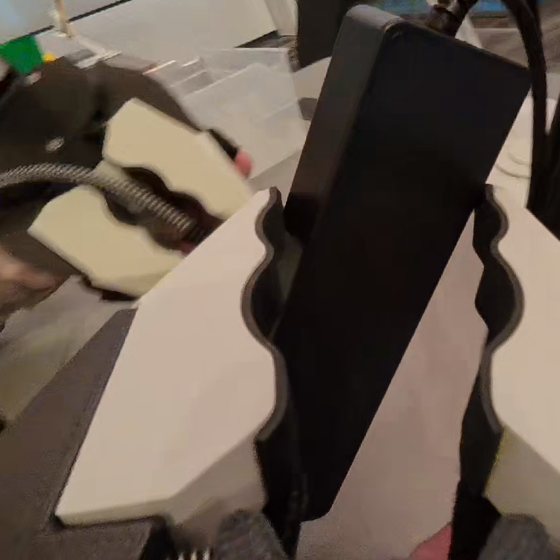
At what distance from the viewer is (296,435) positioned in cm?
15.5

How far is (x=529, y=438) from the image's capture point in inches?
2.61

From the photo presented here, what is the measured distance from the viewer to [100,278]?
0.212m

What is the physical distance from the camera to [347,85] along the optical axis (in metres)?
0.115

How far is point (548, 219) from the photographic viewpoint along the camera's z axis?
0.437 ft

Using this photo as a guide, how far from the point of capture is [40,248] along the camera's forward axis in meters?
0.227

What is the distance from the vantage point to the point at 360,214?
0.124m

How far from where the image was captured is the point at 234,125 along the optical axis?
1.706 ft

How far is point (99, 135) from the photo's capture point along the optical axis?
0.239 m
